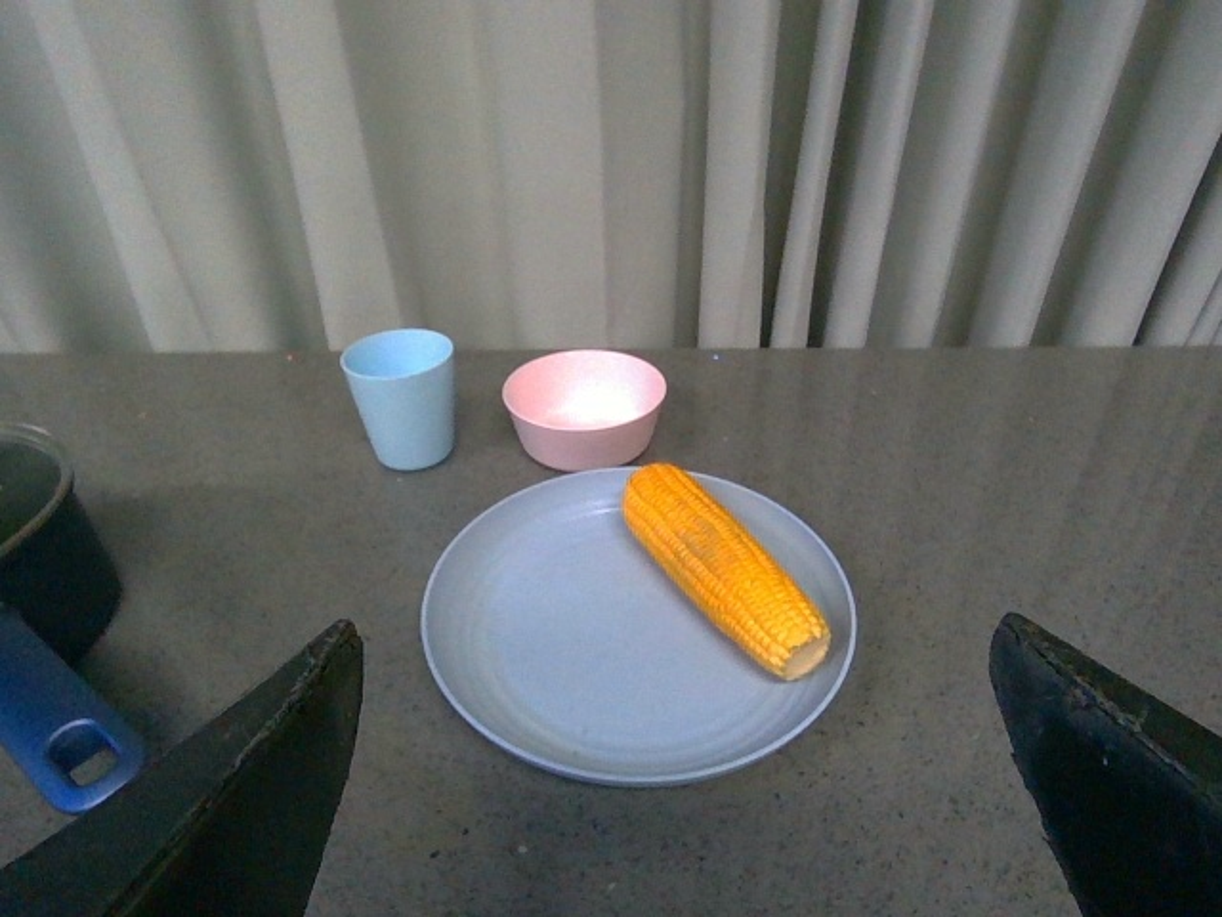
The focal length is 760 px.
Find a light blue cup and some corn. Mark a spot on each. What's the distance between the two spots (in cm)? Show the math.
Light blue cup: pixel (409, 438), depth ~ 54.1 cm
Corn: pixel (690, 533), depth ~ 41.7 cm
Offset across the image ~ 19.5 cm
Depth offset = 54.1 - 41.7 = 12.4 cm
Distance = sqrt(offset across the image**2 + depth offset**2) = sqrt(19.5**2 + 12.4**2) = 23.1 cm
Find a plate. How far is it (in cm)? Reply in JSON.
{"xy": [566, 648], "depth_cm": 40.5}
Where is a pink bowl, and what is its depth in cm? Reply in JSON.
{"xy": [583, 405], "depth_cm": 61.7}
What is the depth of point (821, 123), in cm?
59.0
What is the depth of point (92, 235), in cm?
70.0
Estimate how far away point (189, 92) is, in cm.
60.7
